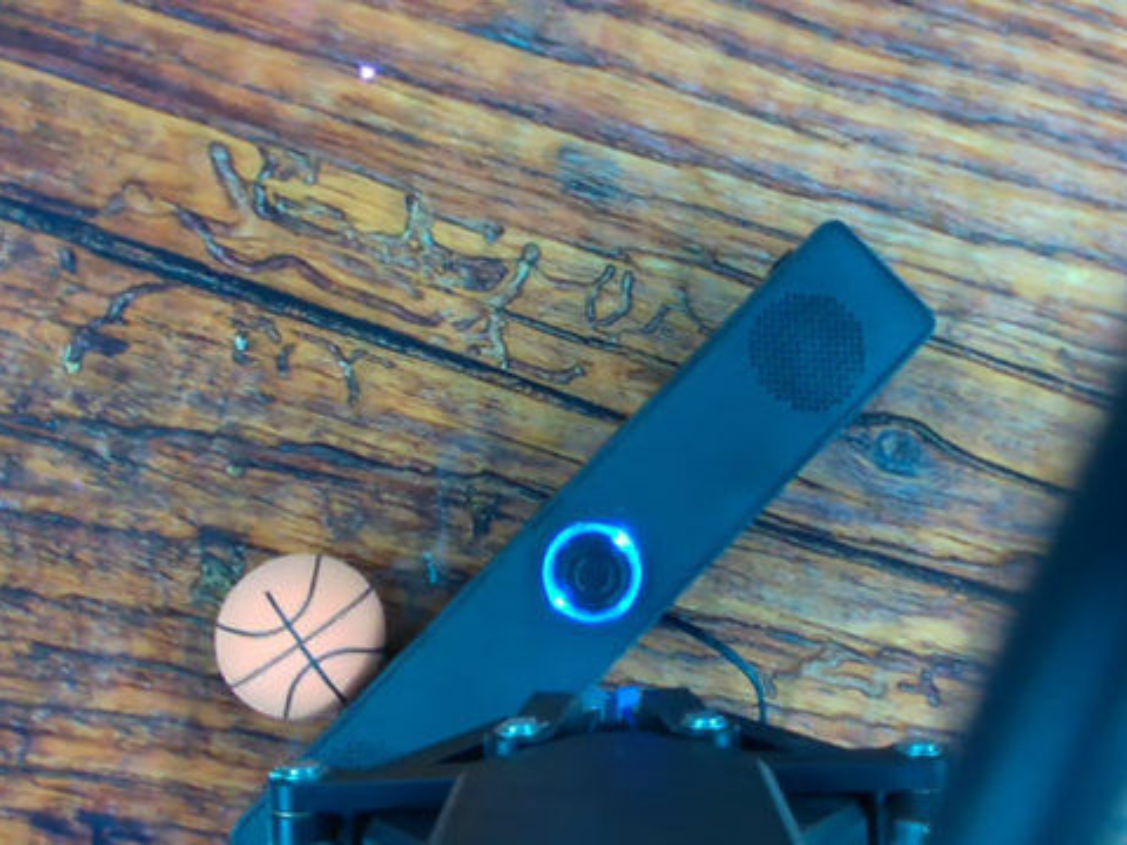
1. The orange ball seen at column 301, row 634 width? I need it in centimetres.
5.9 cm wide.
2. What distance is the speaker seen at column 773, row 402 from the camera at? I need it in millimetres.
Maybe 393 mm.
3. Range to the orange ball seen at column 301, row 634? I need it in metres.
Depth: 0.376 m.
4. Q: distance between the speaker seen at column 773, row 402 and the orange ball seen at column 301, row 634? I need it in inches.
It's about 7.5 in.
